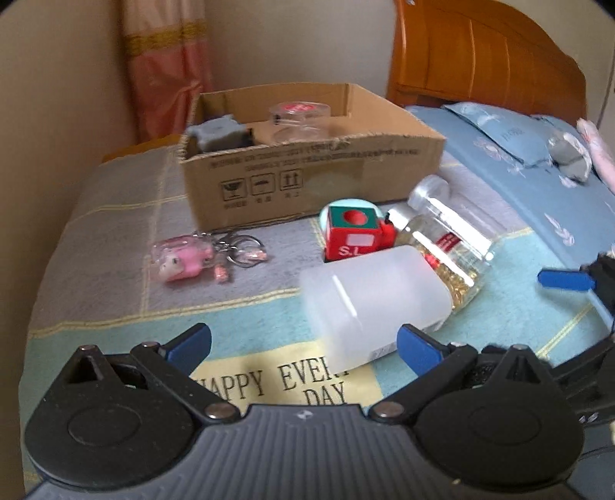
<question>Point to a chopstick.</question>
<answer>Chopstick not found.</answer>
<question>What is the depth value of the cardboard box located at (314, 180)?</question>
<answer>~0.243 m.</answer>
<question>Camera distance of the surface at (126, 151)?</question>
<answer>~0.382 m.</answer>
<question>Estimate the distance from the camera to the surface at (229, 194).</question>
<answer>~0.226 m.</answer>
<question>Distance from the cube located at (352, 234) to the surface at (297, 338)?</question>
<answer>~0.079 m.</answer>
